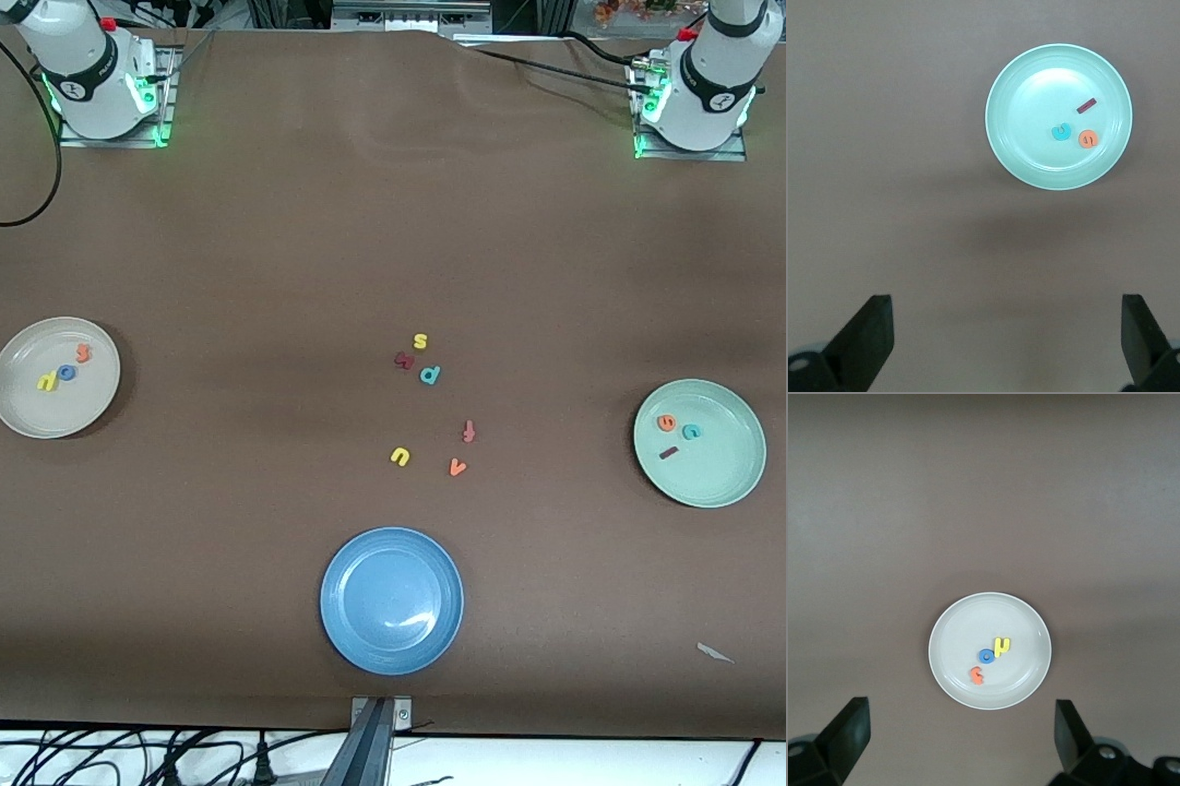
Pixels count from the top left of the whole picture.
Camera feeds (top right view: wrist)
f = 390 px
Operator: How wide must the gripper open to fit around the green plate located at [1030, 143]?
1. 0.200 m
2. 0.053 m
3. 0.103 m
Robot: 1
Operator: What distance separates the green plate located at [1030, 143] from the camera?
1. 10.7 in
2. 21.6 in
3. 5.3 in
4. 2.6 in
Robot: 2
